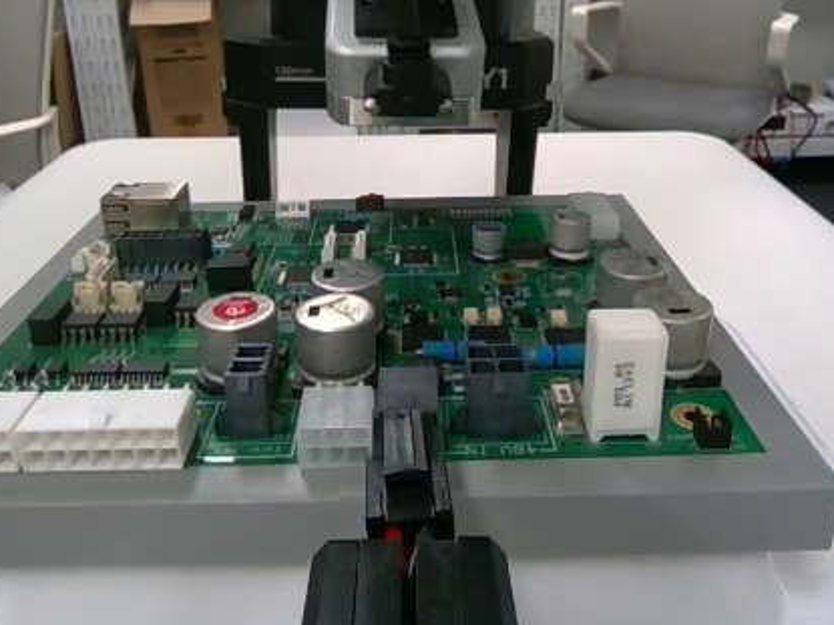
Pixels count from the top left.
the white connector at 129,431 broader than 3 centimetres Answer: No
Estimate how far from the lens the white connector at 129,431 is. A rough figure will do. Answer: 15 centimetres
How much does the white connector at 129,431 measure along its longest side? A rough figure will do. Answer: 3 centimetres
